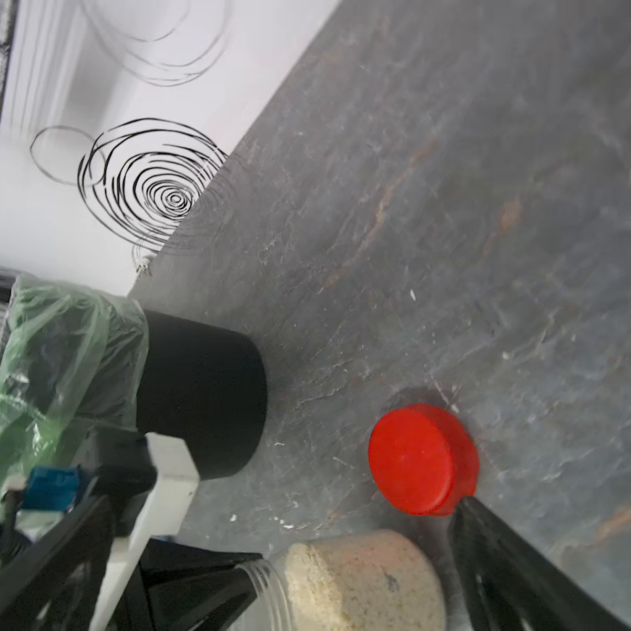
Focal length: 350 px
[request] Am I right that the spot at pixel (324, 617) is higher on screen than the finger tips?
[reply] No.
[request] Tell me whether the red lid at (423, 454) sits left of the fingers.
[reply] No
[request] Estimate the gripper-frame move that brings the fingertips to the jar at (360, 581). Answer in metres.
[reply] In the tool frame, the offset from the fingertips to the jar at (360, 581) is 0.046 metres to the right, 0.141 metres down and 0.060 metres forward.
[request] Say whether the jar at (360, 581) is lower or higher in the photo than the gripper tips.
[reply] In the photo, the jar at (360, 581) appears lower than the gripper tips.
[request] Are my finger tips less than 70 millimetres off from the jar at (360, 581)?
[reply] No
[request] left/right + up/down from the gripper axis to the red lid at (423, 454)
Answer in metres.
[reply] Aligning the claw with the red lid at (423, 454) in the end effector's frame takes 0.094 metres to the right and 0.096 metres down.
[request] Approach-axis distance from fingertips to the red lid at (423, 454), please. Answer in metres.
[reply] Ignoring sideways offset, the red lid at (423, 454) is ahead of the fingertips along the gripper's axis by 0.111 metres.
